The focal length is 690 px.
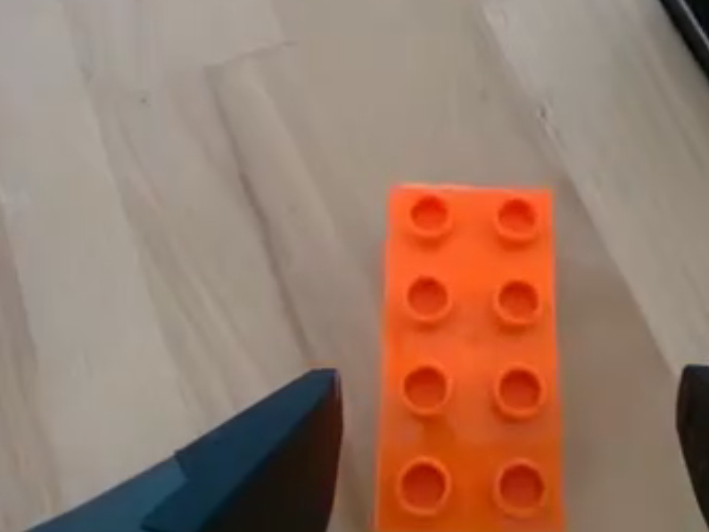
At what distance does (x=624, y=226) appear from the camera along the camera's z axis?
0.151m

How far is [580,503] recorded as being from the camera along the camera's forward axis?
131 mm

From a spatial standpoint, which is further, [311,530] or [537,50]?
[537,50]

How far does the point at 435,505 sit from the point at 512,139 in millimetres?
89

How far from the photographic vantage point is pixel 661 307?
0.472 ft

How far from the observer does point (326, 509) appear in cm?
9.9

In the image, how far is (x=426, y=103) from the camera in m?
0.166

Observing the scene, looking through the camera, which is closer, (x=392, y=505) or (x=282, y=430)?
(x=282, y=430)

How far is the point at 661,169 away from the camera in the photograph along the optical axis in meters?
0.156

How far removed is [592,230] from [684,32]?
0.202ft

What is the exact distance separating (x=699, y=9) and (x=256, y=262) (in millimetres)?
122

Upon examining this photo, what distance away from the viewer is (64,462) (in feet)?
0.464

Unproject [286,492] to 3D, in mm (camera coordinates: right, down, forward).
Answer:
(-8, 27, 83)

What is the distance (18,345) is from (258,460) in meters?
0.095

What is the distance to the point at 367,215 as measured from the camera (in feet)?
0.513

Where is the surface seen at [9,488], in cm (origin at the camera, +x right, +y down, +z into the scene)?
(-6.6, 4.3, 14.0)

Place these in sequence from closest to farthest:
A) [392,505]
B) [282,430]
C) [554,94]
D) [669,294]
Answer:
[282,430], [392,505], [669,294], [554,94]

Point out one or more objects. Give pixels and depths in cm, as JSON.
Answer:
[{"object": "orange eight-stud block", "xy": [473, 360], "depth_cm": 11.9}]
